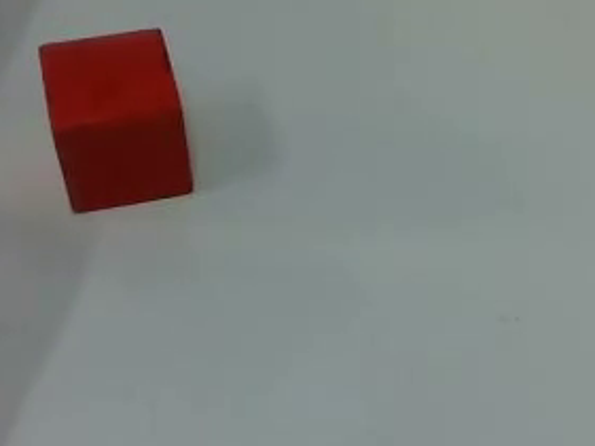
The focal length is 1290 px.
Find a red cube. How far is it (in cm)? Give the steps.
Pixel: (113, 102)
Edges: (102, 36), (131, 203)
Span in pixels = √((131 - 102)² + (203 - 36)²) = 169 px
Actual span ≈ 6.7 cm
Depth = focal length × actual span / span in pixels = 1290 × 6.7 / 169 = 51.1 cm
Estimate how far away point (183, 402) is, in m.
0.459
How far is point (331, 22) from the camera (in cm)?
59.7
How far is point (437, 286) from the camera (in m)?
0.495
